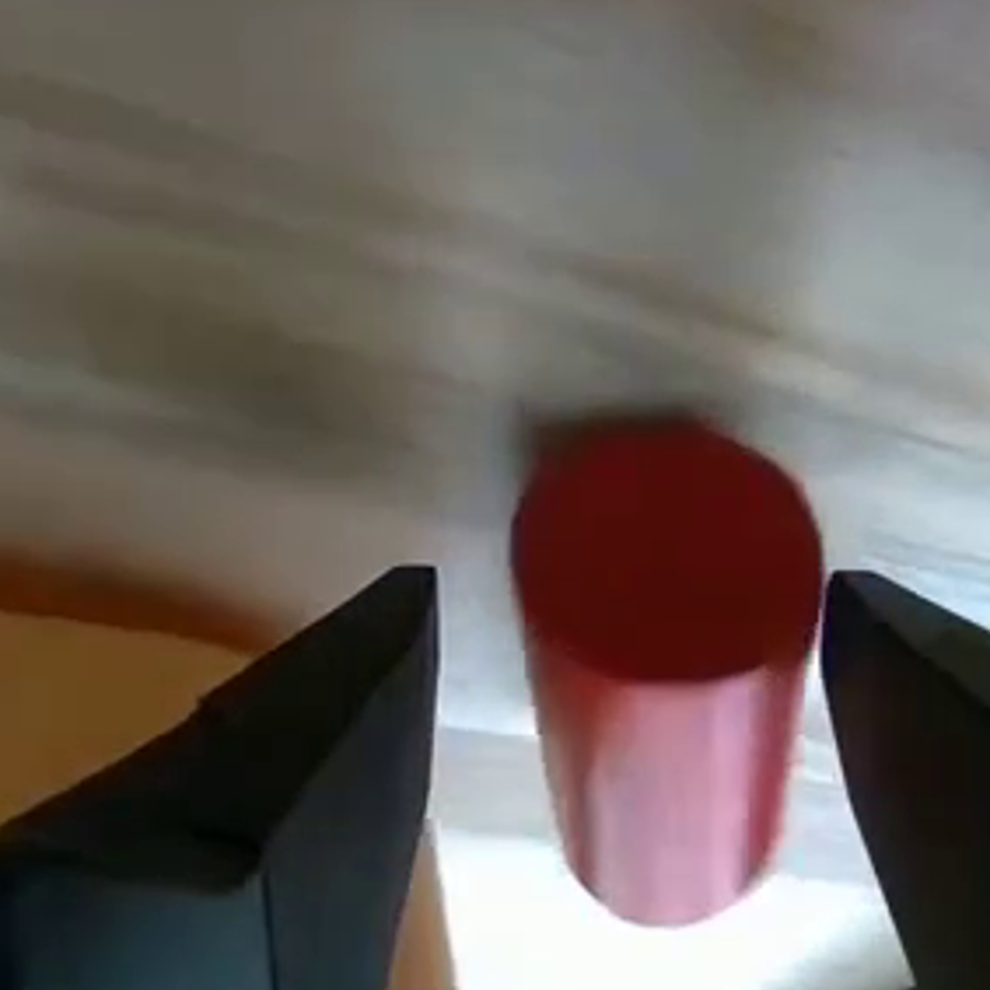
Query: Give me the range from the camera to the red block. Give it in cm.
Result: approx. 11.3 centimeters
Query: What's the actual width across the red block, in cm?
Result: approx. 2.8 centimeters
